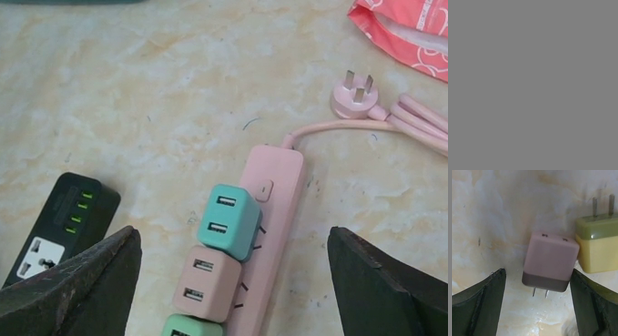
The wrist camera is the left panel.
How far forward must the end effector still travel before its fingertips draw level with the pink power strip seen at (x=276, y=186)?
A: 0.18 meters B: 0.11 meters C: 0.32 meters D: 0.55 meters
B: 0.11 meters
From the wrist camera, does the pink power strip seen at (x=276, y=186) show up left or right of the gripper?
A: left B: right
B: right
